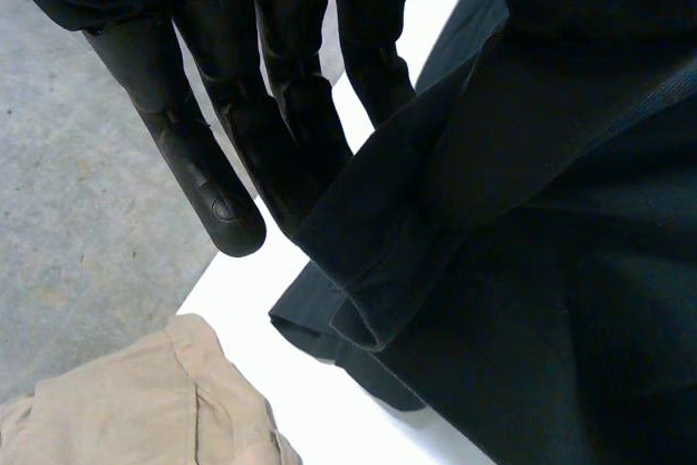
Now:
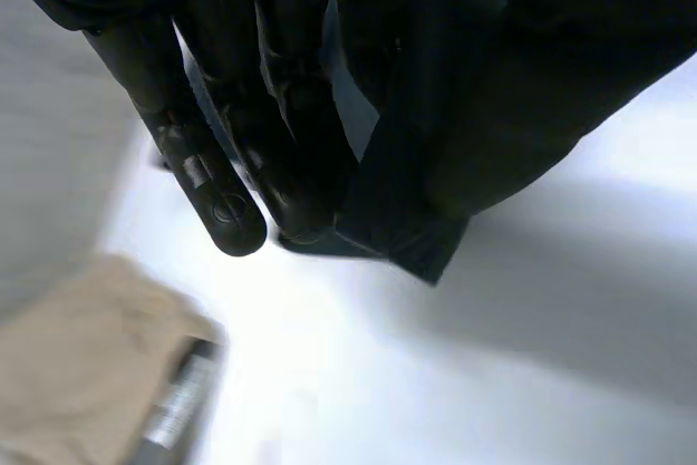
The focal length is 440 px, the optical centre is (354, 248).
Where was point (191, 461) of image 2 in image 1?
out of view
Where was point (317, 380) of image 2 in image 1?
out of view
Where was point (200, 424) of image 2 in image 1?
out of view
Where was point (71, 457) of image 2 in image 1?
out of view
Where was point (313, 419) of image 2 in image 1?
out of view
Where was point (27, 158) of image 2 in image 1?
[157, 201]
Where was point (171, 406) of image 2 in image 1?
out of view
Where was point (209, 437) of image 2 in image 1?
out of view
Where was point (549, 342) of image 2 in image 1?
out of view
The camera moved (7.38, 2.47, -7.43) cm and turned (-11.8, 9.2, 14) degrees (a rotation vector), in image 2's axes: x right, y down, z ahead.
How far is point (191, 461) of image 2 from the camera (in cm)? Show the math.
In image 1: out of view, so can't triangulate
Depth by eye ≈ 32.5 cm
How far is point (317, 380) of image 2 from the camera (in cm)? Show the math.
In image 1: out of view, so can't triangulate
Depth by eye ≈ 27.6 cm
